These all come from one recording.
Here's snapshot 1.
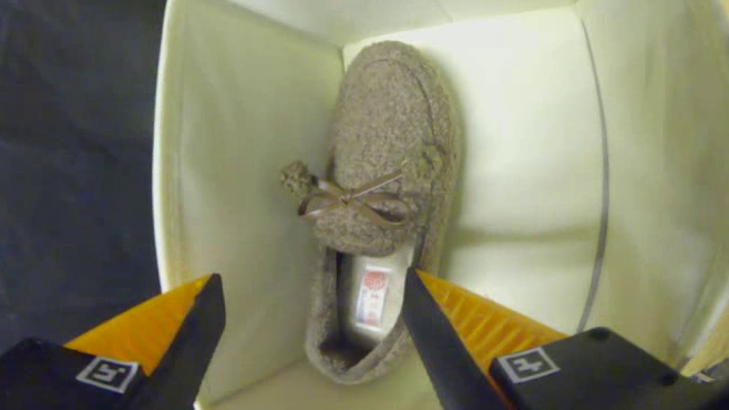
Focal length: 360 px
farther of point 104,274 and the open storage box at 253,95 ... Point 104,274
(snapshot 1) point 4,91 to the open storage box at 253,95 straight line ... 488 mm
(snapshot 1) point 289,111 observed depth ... 209 mm
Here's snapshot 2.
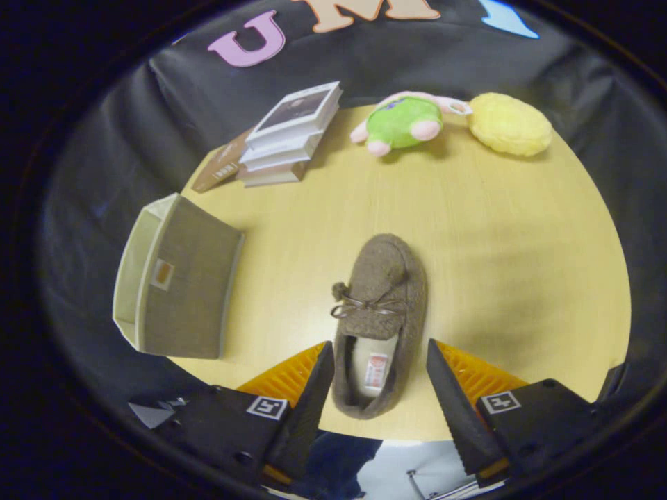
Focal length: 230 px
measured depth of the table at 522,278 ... 213 mm
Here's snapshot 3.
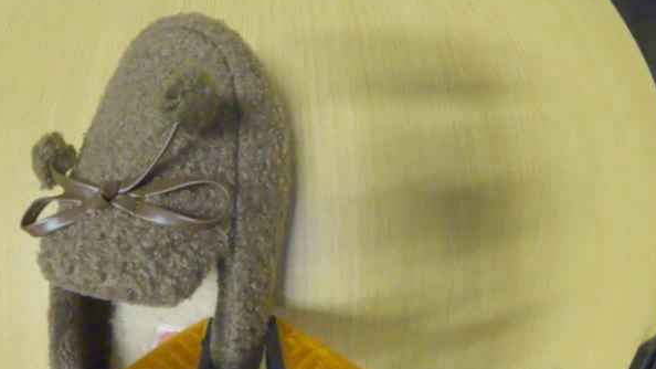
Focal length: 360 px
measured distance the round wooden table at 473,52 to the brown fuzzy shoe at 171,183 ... 210 mm
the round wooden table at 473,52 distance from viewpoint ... 215 mm
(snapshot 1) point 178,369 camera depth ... 87 mm
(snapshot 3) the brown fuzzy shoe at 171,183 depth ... 106 mm
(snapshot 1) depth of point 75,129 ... 423 mm
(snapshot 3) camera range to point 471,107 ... 205 mm
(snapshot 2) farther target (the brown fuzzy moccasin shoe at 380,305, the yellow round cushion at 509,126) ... The yellow round cushion
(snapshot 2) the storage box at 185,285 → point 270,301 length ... 145 mm
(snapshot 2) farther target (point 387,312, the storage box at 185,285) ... The storage box at 185,285
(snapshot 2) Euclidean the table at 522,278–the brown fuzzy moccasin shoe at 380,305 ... 194 mm
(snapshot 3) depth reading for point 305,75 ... 198 mm
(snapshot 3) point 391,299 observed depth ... 176 mm
